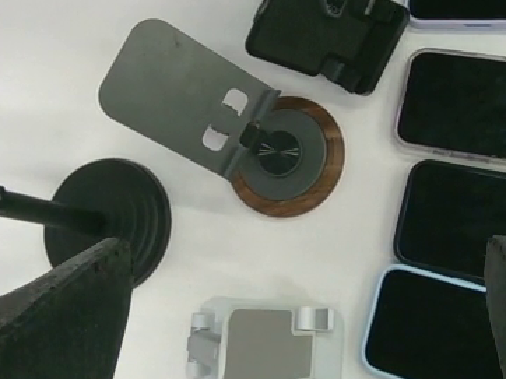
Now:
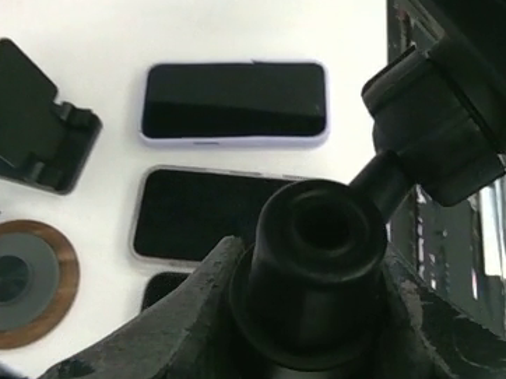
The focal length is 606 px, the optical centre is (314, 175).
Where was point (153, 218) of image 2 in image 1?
[418, 104]
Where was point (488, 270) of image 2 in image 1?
out of view
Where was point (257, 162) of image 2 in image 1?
out of view
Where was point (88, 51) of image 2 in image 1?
out of view
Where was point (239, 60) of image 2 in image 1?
out of view
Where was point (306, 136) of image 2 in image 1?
out of view
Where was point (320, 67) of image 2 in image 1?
out of view
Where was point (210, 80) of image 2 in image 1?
out of view
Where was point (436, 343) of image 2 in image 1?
on the gripper
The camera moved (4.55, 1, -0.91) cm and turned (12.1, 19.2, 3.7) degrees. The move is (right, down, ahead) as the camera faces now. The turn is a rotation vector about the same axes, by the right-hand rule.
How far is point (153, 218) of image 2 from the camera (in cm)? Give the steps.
In image 1: (418, 104)
Lens distortion: small
With the camera's turn undone = (418, 104) rotated by (-12.1, -19.2, -3.7) degrees = (212, 234)
Parallax in x = 212 - 153 = 59 px
Pixels from centre = 212 - 314 = -102 px
Depth = (focal length · move right - pixels from centre · move ahead) / parallax = (606 · 4.55 - (-102) · (-0.91)) / 59 = (2757.3 - 92.82) / 59 = 2664.48 / 59 = 45.2 cm
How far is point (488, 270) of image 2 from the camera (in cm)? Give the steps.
In image 1: out of view, so can't triangulate
Estimated depth ≈ 44.1 cm
